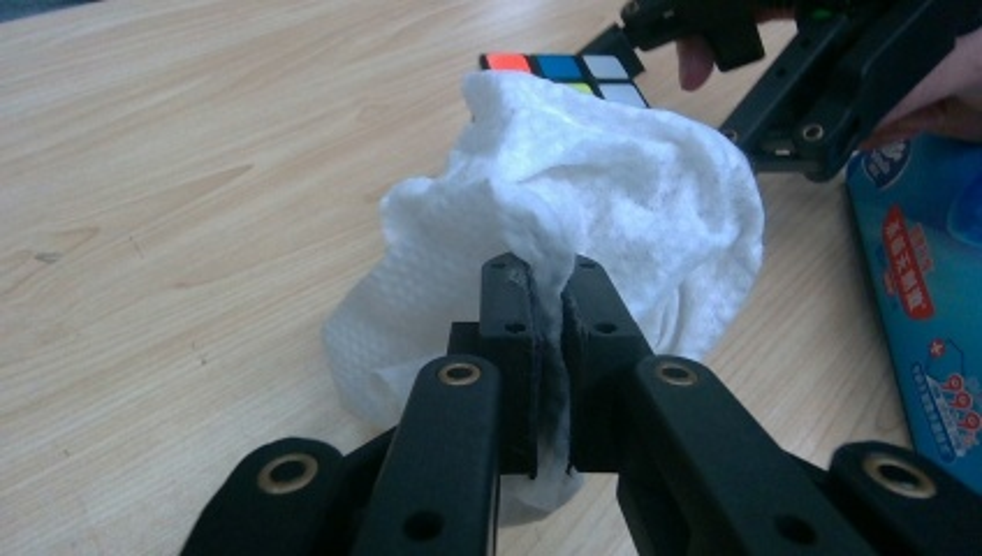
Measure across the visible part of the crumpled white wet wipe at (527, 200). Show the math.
True size ≈ 5.9 cm
Edges: (500, 71), (557, 339)
Size in pixels = sqrt((557 - 500)^2 + (339 - 71)^2) = 274 px
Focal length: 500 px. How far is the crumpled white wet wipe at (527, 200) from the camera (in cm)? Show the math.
Depth = focal length * true size / size in pixels = 500 * 5.9 / 274 = 10.8 cm
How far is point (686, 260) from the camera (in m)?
0.106
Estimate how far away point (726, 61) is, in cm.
20.2
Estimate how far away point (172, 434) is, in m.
0.178
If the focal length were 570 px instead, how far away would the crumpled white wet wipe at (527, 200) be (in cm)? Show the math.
Depth = focal length * true size / size in pixels = 570 * 5.9 / 274 = 12.3 cm
